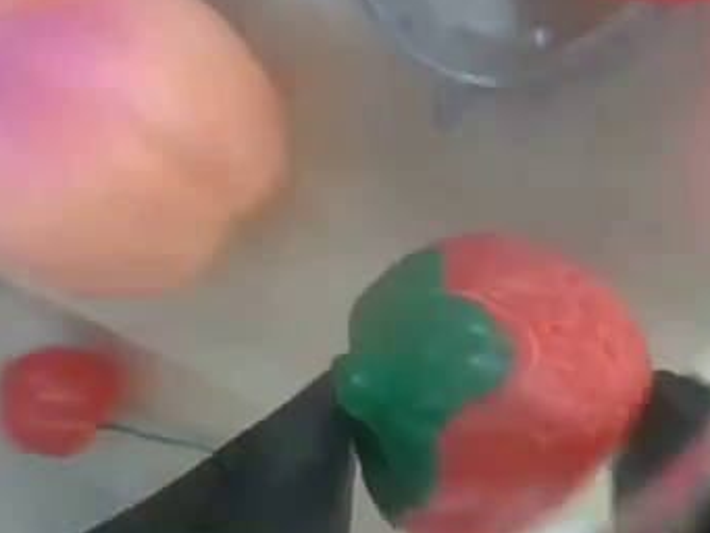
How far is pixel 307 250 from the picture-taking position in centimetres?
14.2

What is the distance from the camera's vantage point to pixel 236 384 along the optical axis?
0.159 m

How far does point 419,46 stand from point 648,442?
7.7 centimetres

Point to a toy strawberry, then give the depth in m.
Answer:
(494, 421), 0.076 m

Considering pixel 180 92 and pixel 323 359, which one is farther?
pixel 323 359

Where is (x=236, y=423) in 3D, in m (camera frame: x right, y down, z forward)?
(-0.027, 0.037, 0.163)

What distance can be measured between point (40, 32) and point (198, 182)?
28 millimetres

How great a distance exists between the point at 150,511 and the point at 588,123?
0.297ft

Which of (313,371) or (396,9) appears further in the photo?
(313,371)

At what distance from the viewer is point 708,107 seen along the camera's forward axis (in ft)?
0.352

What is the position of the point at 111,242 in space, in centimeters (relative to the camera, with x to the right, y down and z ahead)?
(-3.5, -0.3, 10.6)

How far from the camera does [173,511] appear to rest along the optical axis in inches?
2.63

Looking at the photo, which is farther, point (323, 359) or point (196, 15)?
point (323, 359)

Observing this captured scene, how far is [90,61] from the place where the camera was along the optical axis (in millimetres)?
100

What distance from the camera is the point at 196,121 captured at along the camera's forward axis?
105 mm

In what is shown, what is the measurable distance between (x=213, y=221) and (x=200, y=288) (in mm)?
43

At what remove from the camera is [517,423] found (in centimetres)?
7.6

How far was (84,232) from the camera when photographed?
0.342ft
